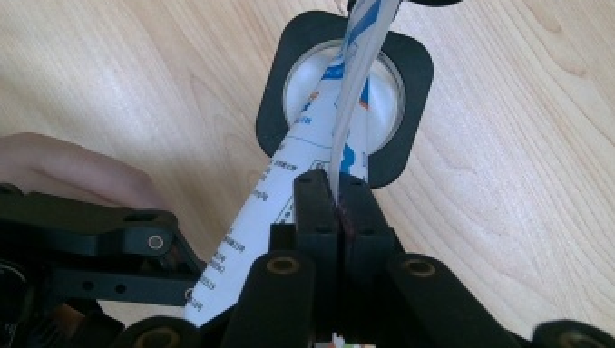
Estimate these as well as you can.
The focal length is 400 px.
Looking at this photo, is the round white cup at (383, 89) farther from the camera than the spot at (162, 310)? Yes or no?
No
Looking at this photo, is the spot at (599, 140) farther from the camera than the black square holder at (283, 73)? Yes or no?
Yes
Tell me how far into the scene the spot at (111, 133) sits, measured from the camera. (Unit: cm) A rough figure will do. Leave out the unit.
26
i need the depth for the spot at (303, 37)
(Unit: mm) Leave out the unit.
184
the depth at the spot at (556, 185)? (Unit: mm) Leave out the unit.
269
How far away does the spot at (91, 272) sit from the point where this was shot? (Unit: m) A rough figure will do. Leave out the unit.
0.12
